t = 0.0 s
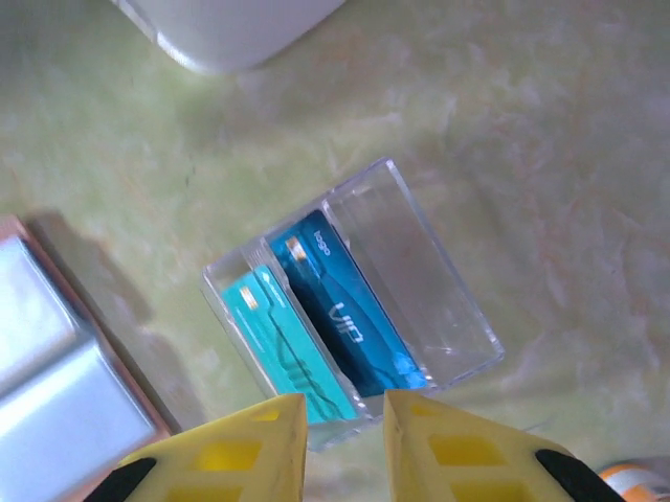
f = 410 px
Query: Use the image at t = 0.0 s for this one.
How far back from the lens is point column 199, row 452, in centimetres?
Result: 6.8
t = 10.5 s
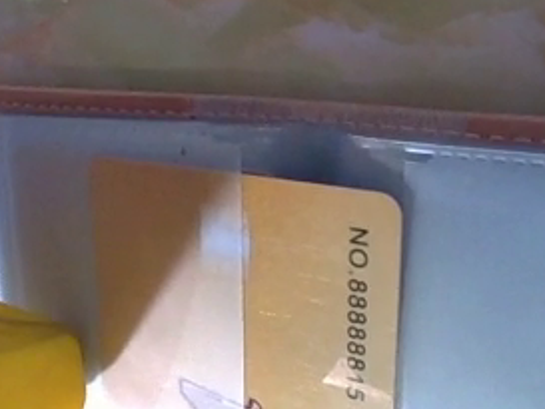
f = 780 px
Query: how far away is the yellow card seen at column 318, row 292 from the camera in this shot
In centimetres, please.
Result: 11.1
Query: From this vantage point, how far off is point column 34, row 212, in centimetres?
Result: 13.8
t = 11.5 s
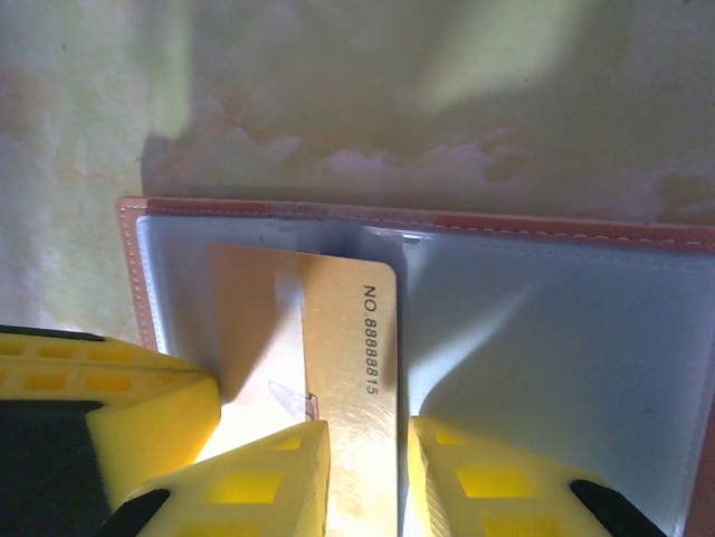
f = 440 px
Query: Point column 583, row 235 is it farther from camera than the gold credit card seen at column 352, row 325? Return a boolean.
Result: false
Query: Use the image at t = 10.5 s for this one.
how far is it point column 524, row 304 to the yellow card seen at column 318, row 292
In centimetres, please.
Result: 2.9
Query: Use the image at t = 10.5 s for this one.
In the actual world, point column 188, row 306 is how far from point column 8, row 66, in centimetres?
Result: 5.9
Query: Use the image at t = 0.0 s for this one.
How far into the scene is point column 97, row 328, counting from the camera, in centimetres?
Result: 23.0
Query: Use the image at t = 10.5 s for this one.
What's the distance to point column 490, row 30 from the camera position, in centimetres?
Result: 10.0
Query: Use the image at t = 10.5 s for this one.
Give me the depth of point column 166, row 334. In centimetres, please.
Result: 12.8
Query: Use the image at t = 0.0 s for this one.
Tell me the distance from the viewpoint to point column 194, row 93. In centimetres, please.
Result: 23.6
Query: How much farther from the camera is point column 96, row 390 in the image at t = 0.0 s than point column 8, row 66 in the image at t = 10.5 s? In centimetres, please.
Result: 7.9
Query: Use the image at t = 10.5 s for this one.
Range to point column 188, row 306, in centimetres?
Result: 12.4
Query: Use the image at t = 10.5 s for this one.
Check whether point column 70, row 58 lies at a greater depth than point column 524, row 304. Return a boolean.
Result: true
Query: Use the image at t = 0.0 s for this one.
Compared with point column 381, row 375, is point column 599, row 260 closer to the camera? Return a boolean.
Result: false
